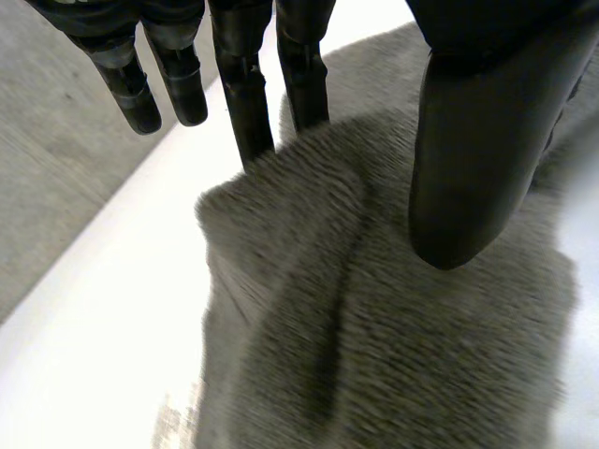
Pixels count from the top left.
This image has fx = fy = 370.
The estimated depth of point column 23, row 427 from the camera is 0.345 m.
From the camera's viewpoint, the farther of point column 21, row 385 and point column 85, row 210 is point column 85, row 210.
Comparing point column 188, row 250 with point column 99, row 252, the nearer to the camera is point column 188, row 250.
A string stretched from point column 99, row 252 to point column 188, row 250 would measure 0.212 m.
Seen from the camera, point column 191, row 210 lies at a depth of 0.426 m.
